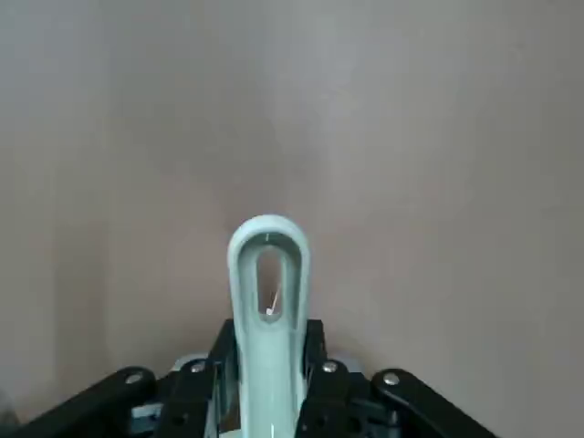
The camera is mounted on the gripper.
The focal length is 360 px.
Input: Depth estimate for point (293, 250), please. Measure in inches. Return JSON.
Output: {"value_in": 5.0}
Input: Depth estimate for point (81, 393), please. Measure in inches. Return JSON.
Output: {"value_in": 3.8}
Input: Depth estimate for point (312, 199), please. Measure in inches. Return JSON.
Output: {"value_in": 9.5}
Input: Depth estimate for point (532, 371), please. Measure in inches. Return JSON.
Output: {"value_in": 9.9}
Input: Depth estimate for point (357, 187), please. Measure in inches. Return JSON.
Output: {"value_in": 9.5}
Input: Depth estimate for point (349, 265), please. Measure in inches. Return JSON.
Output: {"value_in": 9.6}
